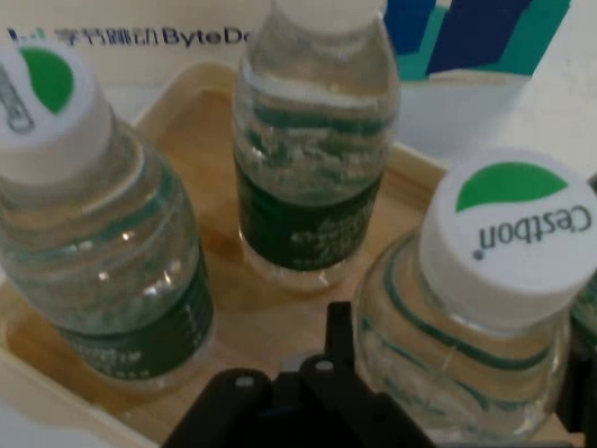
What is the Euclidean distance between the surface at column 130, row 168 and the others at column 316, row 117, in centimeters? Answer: A string stretched from the surface at column 130, row 168 to the others at column 316, row 117 would measure 6.0 cm.
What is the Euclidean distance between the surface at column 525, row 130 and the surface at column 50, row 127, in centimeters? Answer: A string stretched from the surface at column 525, row 130 to the surface at column 50, row 127 would measure 29.6 cm.
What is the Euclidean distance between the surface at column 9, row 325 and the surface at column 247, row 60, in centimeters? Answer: A string stretched from the surface at column 9, row 325 to the surface at column 247, row 60 would measure 18.5 cm.
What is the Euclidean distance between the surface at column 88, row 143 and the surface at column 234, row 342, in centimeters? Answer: A string stretched from the surface at column 88, row 143 to the surface at column 234, row 342 would measure 17.4 cm.
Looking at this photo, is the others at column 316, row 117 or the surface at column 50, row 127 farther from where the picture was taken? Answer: Comparing the others at column 316, row 117 with the surface at column 50, row 127, the object at greater depth is the others at column 316, row 117.
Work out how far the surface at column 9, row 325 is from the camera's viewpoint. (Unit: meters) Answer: The estimated depth of the surface at column 9, row 325 from the camera is 0.322 m.
